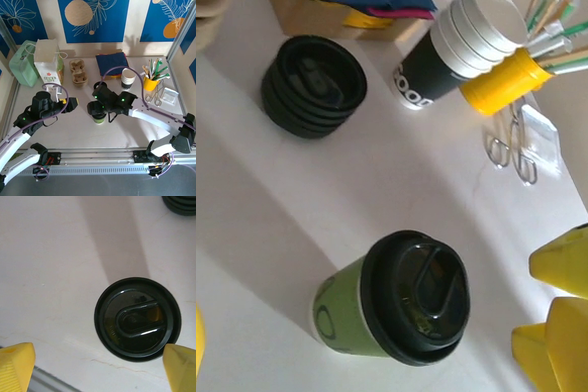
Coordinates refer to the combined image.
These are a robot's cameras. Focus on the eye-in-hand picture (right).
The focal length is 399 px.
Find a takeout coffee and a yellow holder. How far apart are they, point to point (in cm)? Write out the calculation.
Takeout coffee: at (392, 303), depth ≈ 23.9 cm
Yellow holder: at (503, 86), depth ≈ 57.3 cm
Difference in the image plane ≈ 27.2 cm
Depth difference = 57.3 - 23.9 = 33.4 cm
Straight-line distance = √(difference in the image plane² + depth difference²) = √(27.2² + 33.4²) = 43.1 cm
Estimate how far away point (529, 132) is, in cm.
67.8
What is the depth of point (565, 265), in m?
0.226
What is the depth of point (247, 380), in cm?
28.7
